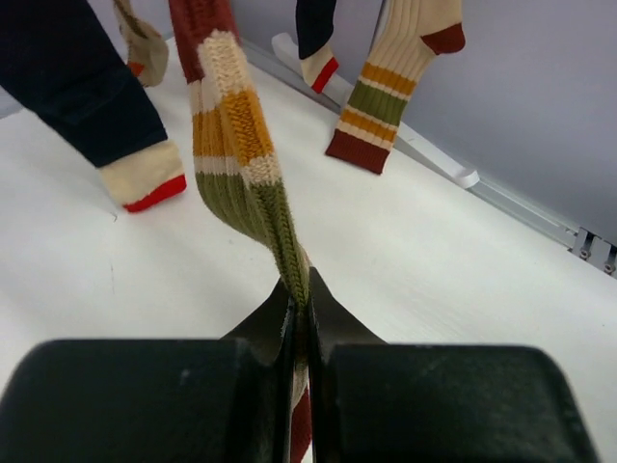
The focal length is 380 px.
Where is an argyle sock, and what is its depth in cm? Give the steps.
Pixel: (148, 52)
Edge pixels: (127, 44), (160, 36)
Apparent size = √((160 - 127)² + (44 - 36)²) = 34 px
Actual size ≈ 3.4 cm
Depth = focal length · actual size / apparent size = 380 · 3.4 / 34 = 38.0 cm
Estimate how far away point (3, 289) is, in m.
0.322
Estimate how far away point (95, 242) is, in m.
0.357
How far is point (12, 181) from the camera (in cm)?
38.3
